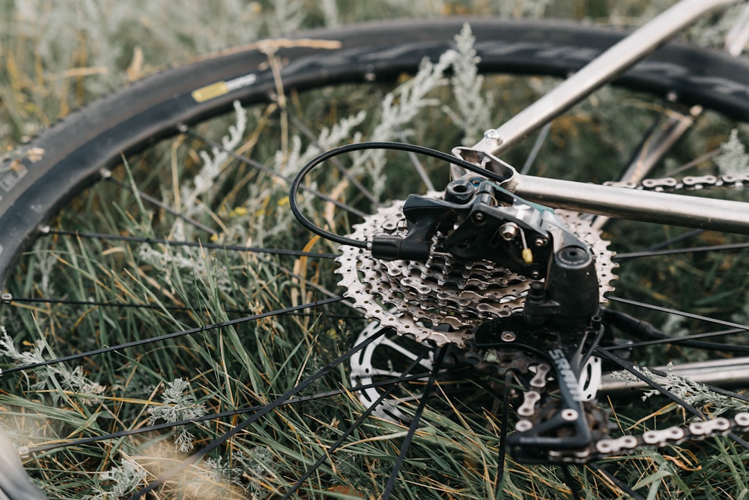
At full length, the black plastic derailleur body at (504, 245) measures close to 10.7 cm.
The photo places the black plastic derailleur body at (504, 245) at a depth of 61.3 cm.
